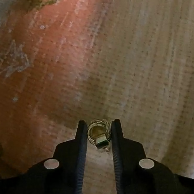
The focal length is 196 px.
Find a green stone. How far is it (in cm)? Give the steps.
Pixel: (98, 135)
Edge pixels: (98, 149), (99, 120)
Apparent size = sqrt((99 - 98)^2 + (149 - 120)^2) = 29 px
Actual size ≈ 2.0 cm
Distance from the camera = focal length * actual size / apparent size = 196 * 2.0 / 29 = 13.5 cm
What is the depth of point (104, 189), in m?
0.126
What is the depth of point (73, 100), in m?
0.145
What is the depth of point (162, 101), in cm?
13.3
